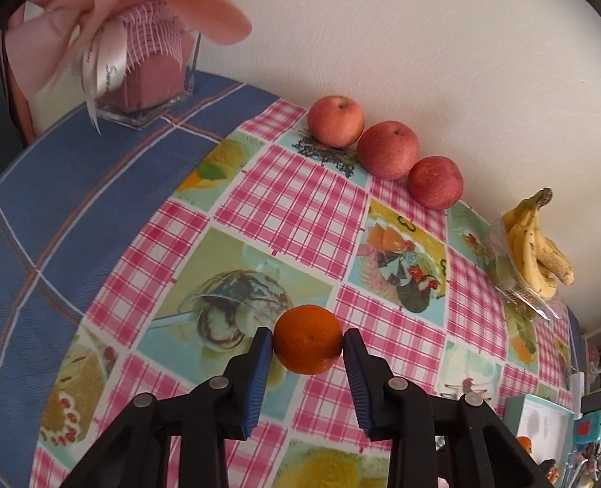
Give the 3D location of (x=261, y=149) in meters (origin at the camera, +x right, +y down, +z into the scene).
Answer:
(-0.042, -0.102, 0.263)

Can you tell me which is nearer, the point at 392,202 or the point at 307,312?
the point at 307,312

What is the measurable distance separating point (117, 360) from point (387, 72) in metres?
0.425

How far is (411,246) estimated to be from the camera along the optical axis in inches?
10.11

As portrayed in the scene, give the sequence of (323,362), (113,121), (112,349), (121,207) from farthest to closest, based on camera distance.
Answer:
1. (113,121)
2. (121,207)
3. (112,349)
4. (323,362)

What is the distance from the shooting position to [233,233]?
0.206 meters

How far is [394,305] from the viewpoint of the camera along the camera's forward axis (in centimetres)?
21.4

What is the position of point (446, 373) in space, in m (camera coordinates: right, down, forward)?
(0.141, 0.121, 0.195)

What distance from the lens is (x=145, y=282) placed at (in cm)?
16.4

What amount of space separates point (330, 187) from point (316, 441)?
23.2 centimetres

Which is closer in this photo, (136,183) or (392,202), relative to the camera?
(136,183)

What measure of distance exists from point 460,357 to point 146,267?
30.0cm

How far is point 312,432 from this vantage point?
0.471ft

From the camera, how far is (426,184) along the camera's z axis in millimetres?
284

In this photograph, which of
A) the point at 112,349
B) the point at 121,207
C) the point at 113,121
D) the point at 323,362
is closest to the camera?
the point at 323,362

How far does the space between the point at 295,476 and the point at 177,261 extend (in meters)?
0.181

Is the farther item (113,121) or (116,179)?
(113,121)

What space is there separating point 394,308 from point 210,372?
0.525ft

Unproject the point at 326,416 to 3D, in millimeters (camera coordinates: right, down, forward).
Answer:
(18, 122, 153)

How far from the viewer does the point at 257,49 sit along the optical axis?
307 mm

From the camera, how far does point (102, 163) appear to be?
0.204 m

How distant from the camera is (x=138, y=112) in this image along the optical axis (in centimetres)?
23.9

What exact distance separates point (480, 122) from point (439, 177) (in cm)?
13.0
